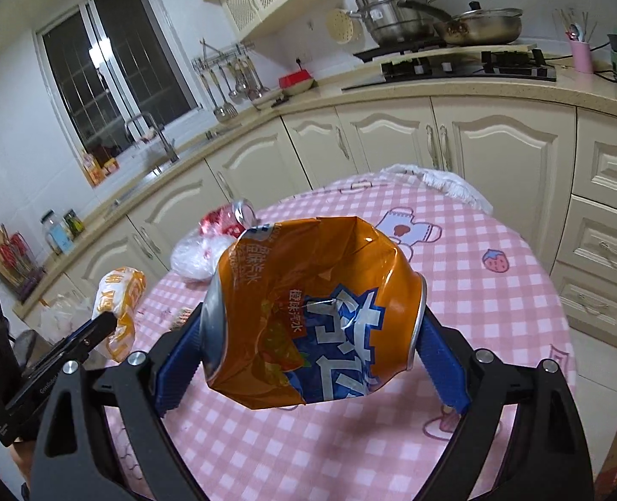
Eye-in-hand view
Of the point at (x=153, y=337) and the point at (x=409, y=344), which one is farther from the camera?
Answer: The point at (x=153, y=337).
Depth to the point at (x=292, y=319), please.
Answer: 0.102 m.
Does the point at (x=305, y=117) lie farther from the camera than the point at (x=454, y=65)? Answer yes or no.
Answer: Yes.
Along the viewing direction, how far away is the point at (x=391, y=27)?
Answer: 0.647 m.
